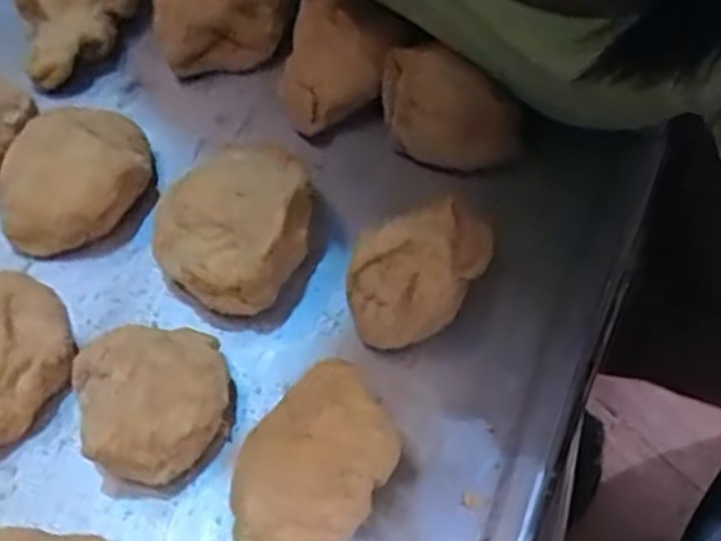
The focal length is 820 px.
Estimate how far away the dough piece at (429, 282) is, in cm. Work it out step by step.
Endpoints: (418, 208), (417, 344)
True span ≈ 4.7 cm
Span in pixels = sqrt((418 - 417)^2 + (344 - 208)^2) = 136 px
Distance = focal length * true span / span in pixels = 820 * 4.7 / 136 = 28.3 cm
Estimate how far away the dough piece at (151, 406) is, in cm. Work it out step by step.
Endpoints: (151, 326), (152, 488)
True span ≈ 5.1 cm
Span in pixels = sqrt((152 - 151)^2 + (488 - 326)^2) = 162 px
Distance = focal length * true span / span in pixels = 820 * 5.1 / 162 = 25.8 cm
